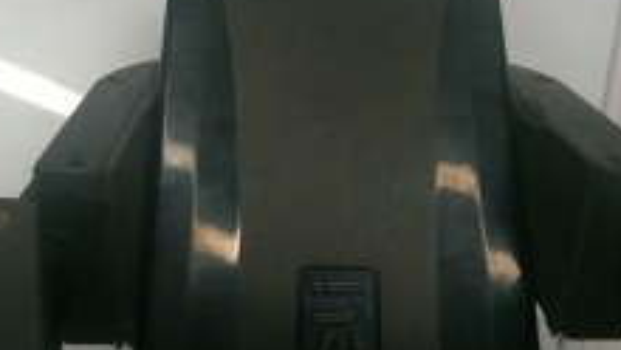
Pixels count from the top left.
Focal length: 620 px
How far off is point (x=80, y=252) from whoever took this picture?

0.069 metres

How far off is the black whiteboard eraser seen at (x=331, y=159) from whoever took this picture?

0.079 metres

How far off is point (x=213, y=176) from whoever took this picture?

0.078 metres

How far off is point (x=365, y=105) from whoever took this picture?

0.082 metres

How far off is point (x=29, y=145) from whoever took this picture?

0.112 metres

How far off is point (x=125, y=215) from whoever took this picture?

0.072 metres

